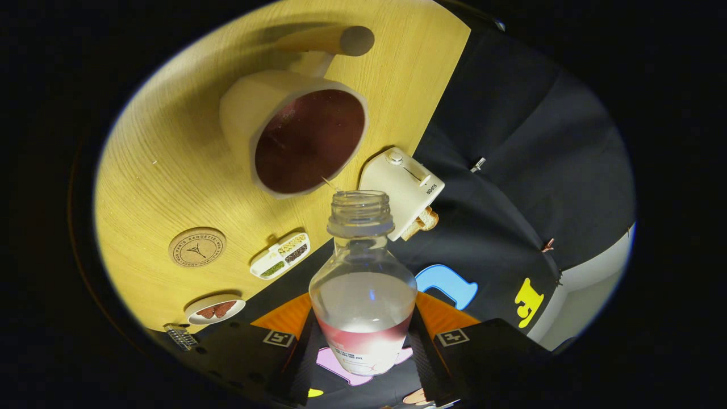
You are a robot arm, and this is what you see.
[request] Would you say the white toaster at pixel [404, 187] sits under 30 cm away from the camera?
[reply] no
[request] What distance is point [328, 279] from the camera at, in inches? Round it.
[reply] ~4 in
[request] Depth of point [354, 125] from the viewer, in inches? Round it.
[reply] ~4 in
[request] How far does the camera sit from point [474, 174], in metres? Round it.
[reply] ~0.92 m
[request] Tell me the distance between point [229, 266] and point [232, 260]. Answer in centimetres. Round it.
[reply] ~2 cm
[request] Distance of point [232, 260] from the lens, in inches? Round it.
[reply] ~10 in
